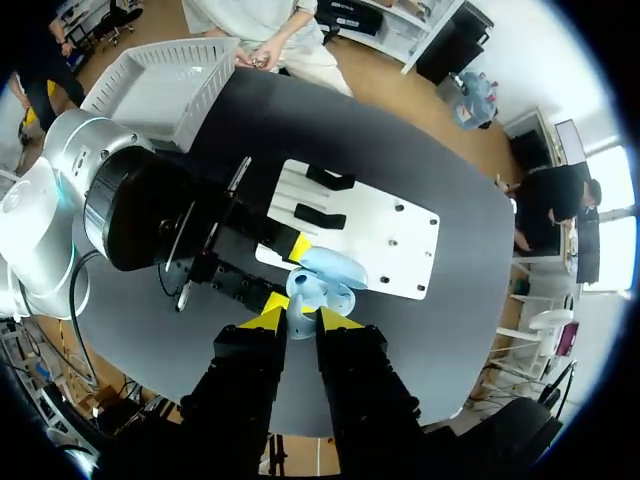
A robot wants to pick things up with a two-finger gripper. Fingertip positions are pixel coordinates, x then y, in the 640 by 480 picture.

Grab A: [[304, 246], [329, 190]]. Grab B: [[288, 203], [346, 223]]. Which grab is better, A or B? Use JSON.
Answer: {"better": "B", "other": "blocked"}

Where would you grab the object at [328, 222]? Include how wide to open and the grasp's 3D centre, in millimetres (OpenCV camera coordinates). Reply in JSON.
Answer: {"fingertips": [[286, 209], [346, 225]], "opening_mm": 89, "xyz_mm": [13, -22, 300]}

